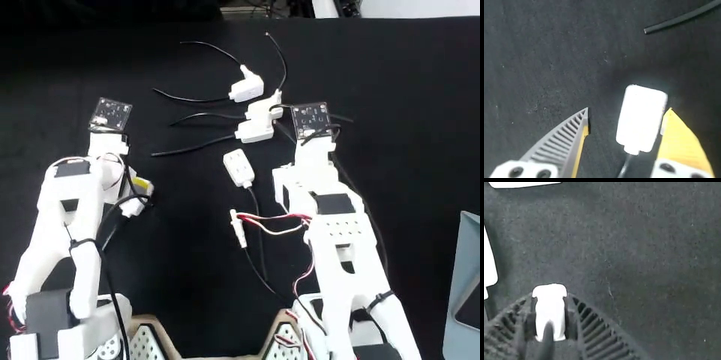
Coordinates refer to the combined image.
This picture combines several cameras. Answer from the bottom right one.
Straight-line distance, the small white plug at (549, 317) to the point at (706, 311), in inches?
4.2 inches.

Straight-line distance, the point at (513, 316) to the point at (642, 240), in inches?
4.1 inches.

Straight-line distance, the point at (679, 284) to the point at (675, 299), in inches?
0.4 inches.

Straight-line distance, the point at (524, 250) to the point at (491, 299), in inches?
1.4 inches.

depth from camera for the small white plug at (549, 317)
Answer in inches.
4.8 inches.

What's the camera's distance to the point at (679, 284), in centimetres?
18.7 centimetres.

